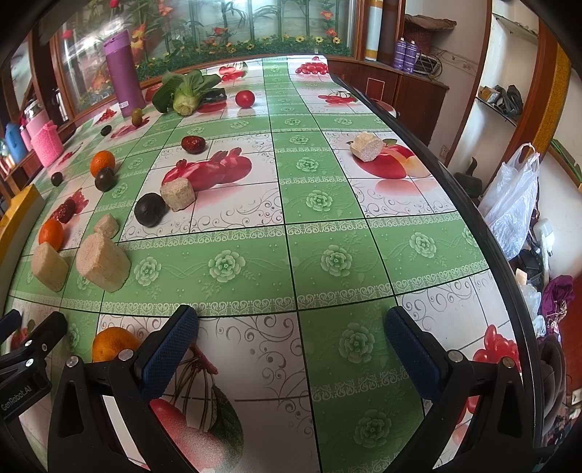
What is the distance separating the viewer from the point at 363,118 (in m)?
0.264

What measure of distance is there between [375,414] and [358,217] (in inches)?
4.99

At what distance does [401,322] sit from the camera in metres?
0.088

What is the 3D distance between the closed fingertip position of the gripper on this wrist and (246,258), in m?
0.039

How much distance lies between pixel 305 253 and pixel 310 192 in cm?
5.6

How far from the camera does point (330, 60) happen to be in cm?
88.6

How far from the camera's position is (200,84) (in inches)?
11.50

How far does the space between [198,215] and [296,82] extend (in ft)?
1.304

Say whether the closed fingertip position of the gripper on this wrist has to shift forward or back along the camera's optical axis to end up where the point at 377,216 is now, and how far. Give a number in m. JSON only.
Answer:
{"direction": "forward", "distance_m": 0.026}

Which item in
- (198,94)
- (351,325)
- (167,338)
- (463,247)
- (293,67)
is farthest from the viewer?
(293,67)

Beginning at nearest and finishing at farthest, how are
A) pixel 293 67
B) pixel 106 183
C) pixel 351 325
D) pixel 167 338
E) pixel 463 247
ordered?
pixel 167 338 < pixel 351 325 < pixel 463 247 < pixel 106 183 < pixel 293 67

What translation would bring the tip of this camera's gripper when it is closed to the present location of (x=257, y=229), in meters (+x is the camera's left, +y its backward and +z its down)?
(0.022, -0.019, -0.046)

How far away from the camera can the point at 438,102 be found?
0.968m

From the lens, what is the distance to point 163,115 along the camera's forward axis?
0.306 m

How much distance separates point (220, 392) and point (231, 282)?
0.204 feet

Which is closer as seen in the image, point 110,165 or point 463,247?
point 463,247

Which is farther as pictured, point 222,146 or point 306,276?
point 222,146

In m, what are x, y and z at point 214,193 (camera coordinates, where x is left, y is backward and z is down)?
(0.060, -0.169, -0.039)

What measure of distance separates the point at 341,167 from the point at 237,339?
163 mm

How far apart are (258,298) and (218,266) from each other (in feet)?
0.108

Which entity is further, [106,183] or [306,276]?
[106,183]

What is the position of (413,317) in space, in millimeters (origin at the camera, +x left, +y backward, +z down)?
(-70, -108, 42)

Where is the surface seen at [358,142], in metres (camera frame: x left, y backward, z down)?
(-0.063, -0.182, -0.092)

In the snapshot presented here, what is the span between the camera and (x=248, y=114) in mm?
269

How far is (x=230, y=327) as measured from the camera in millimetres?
108

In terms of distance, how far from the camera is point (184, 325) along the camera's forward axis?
91mm

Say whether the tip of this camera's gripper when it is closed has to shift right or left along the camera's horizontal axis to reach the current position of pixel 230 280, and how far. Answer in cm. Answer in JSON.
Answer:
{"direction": "left", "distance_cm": 3.5}
